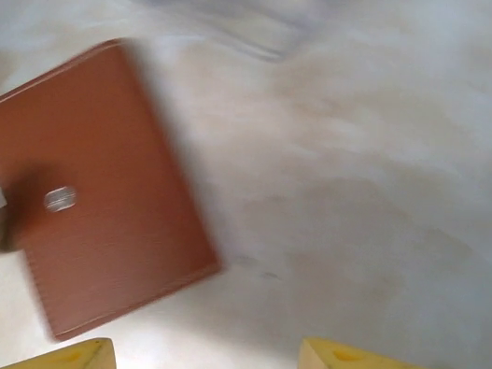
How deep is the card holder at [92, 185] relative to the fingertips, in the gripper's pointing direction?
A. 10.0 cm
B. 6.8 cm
B
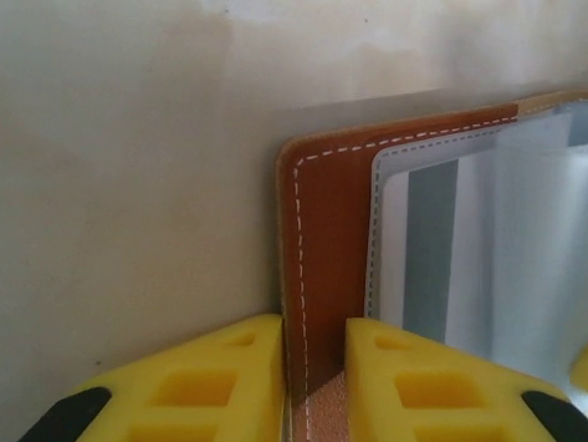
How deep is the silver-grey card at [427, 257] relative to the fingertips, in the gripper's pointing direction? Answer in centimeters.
1.3 cm
